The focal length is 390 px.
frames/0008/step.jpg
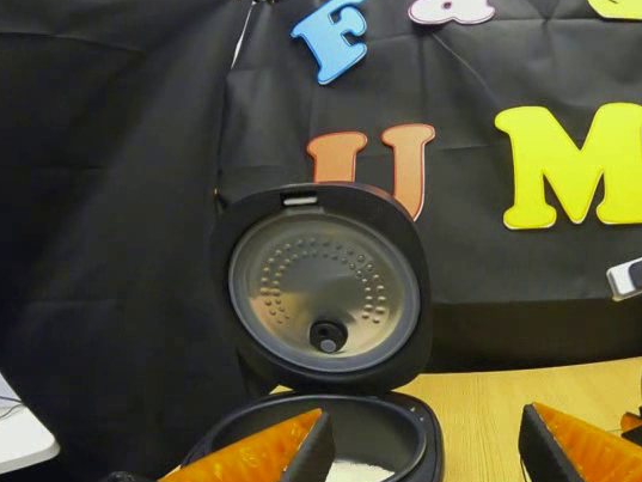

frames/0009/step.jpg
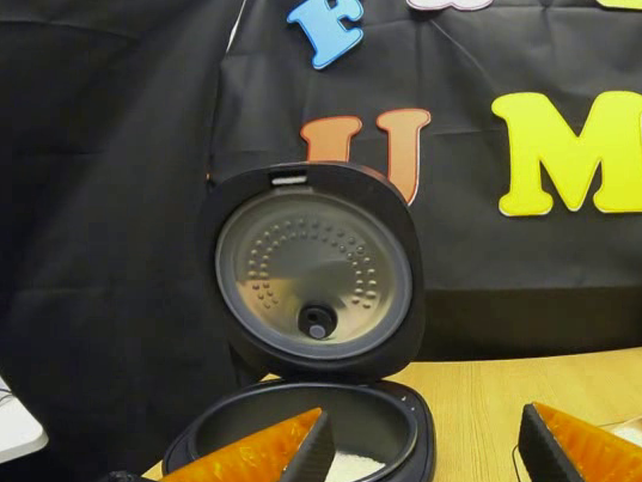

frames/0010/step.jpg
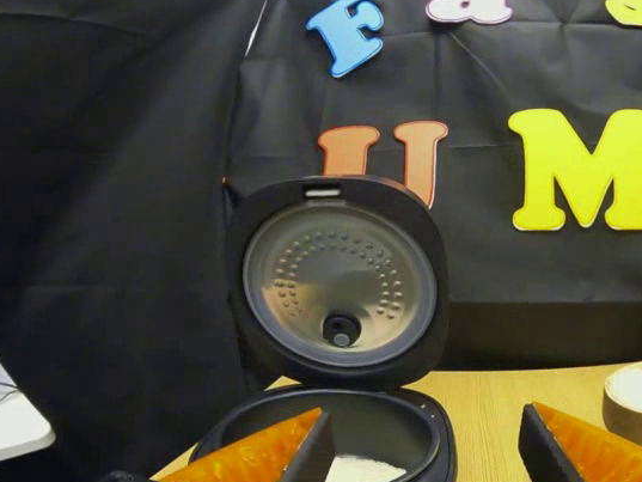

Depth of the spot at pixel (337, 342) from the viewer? 36.8 cm
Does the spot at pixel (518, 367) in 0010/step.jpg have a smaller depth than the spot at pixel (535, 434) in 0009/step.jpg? No
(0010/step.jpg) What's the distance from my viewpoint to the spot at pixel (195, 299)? 95.9 cm
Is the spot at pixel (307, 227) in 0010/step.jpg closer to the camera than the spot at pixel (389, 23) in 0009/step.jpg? Yes
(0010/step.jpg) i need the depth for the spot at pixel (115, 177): 83.7 cm
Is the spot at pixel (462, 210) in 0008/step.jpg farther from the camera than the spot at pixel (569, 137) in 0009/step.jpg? Yes
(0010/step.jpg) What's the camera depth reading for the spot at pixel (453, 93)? 77.4 cm
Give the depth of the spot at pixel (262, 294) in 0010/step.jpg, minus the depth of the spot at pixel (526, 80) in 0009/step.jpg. -26.4 cm
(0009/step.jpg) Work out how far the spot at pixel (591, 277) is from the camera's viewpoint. 60.3 cm
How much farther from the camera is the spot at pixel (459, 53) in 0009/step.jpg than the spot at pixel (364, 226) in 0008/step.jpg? 40.3 cm
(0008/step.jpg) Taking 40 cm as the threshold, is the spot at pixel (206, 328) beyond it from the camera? Yes
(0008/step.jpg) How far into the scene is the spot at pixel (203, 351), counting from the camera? 96.0 cm
